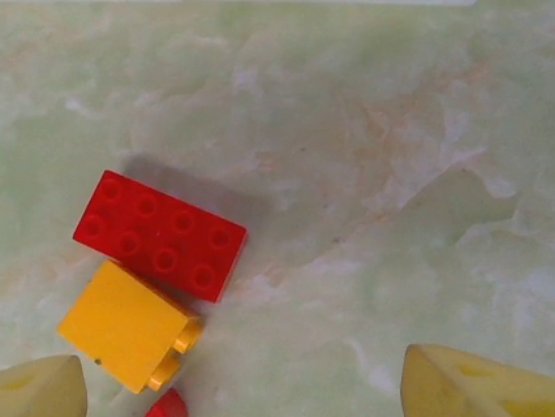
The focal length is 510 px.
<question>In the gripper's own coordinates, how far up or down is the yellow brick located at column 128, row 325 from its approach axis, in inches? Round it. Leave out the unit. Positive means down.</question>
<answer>2</answer>
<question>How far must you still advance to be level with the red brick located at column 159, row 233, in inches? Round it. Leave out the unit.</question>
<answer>4</answer>
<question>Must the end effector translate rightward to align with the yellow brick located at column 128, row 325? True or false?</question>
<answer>False.</answer>
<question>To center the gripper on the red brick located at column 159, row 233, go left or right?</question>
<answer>left</answer>
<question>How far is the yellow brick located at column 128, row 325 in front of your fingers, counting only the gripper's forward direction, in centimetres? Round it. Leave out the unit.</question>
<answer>7</answer>
